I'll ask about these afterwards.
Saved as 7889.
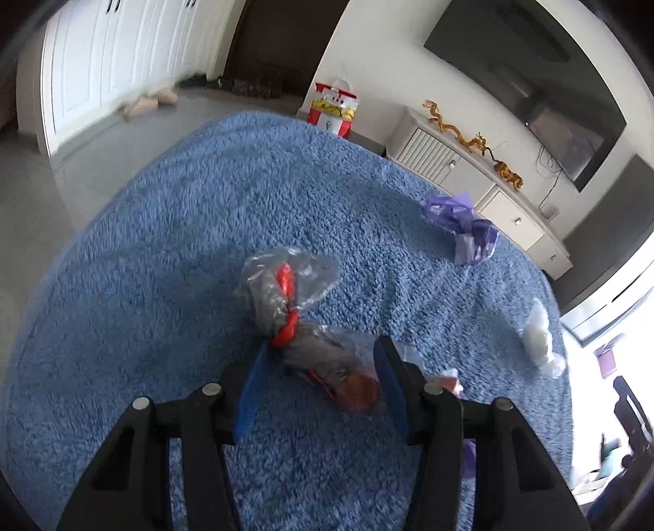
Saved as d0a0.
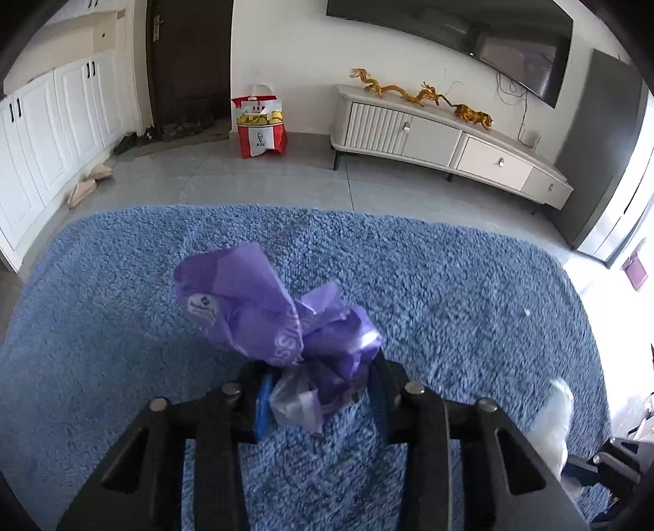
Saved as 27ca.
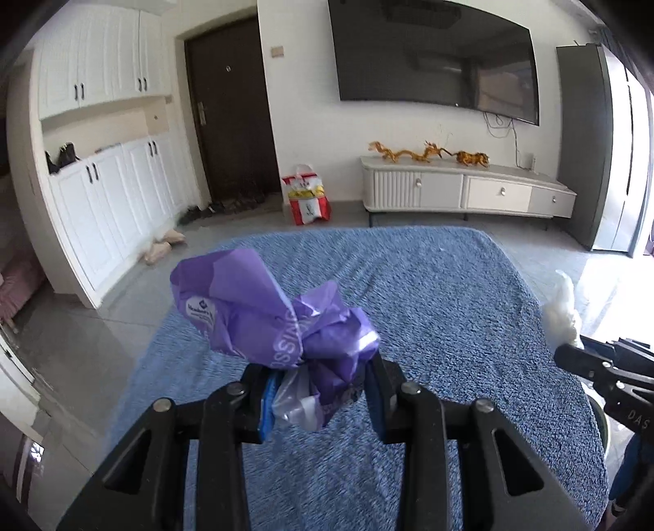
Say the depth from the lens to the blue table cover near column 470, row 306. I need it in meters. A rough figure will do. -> 0.30 m
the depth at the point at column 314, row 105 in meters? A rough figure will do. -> 1.40 m
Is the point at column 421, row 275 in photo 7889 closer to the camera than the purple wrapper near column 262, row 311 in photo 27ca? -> no
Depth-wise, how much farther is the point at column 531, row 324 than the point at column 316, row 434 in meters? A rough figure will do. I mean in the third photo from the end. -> 0.10 m
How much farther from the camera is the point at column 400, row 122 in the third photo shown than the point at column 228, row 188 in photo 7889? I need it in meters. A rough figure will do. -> 1.20 m
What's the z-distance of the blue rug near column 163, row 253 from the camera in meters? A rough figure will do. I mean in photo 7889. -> 0.13 m
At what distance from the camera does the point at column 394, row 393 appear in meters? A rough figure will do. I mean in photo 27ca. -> 0.07 m
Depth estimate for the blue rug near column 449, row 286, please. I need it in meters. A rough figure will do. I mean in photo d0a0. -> 0.16 m
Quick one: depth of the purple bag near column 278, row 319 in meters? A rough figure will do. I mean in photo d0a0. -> 0.08 m
